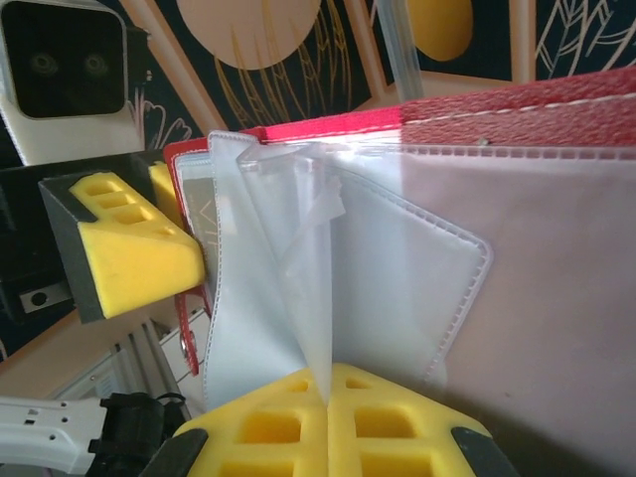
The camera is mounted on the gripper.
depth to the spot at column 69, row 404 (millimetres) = 417
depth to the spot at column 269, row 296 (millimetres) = 100
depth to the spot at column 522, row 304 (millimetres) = 68
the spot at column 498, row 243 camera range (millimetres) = 68
